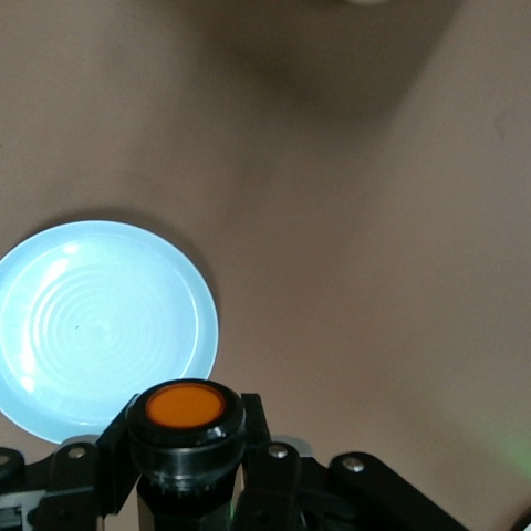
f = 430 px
Query: From this vantage point, how far off is the switch at (185,410)? Round it.
Result: roughly 13 cm
Query: Would you mind estimating how wide the switch at (185,410) is? Round it.
Result: roughly 3 cm
Query: What depth does the camera see the blue plate at (62,332) at? Round it.
Result: roughly 34 cm
